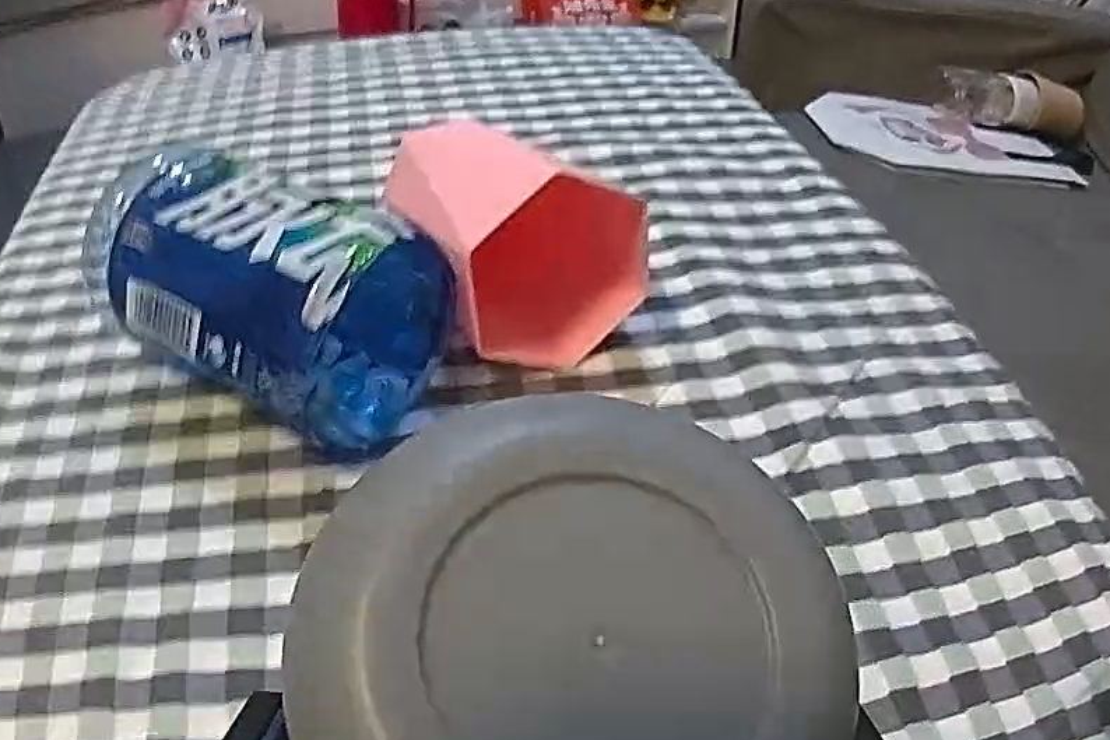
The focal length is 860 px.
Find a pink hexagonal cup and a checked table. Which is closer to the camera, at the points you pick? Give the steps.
Pink hexagonal cup: at (529, 249), depth ≈ 24.7 cm
Checked table: at (95, 592), depth ≈ 21.2 cm
Depths: 21.2 < 24.7
Closer: checked table
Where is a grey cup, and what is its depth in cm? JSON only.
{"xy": [571, 676], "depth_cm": 8.6}
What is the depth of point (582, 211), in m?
0.249
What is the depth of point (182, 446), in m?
0.251
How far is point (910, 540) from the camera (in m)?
0.234
